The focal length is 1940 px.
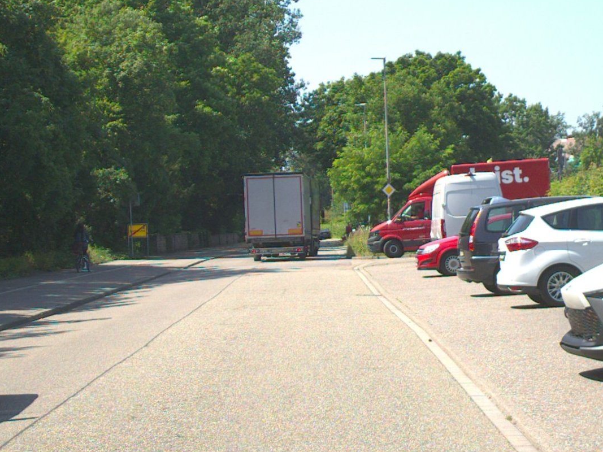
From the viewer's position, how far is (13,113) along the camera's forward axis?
55.4 meters

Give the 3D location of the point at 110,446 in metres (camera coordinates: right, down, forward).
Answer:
(-1.30, 1.48, 13.17)

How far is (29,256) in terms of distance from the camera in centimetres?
6228

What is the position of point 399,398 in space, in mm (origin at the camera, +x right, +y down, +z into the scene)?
(830, 1448, 16307)

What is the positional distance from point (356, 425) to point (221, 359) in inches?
263

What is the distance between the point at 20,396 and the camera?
1734 centimetres

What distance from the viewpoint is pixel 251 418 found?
1476 cm

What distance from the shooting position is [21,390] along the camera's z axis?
17.9 m

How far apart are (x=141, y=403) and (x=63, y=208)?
58.9 m

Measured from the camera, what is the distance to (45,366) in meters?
21.1

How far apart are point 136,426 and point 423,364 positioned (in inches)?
239

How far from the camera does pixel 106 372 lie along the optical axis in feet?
64.9

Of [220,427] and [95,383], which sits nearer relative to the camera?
[220,427]

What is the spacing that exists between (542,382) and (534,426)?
10.1ft

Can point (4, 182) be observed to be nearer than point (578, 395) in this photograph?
No

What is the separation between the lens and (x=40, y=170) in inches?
2463

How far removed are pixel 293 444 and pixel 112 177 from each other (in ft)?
219

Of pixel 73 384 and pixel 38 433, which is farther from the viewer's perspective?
pixel 73 384

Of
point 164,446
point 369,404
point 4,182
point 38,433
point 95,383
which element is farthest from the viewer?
point 4,182

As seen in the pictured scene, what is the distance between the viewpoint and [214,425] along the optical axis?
1424 cm

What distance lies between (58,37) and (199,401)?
55.3 meters

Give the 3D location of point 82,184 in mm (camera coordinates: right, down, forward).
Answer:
(-8016, -1509, 70974)

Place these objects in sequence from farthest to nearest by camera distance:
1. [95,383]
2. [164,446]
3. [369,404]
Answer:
[95,383] > [369,404] > [164,446]
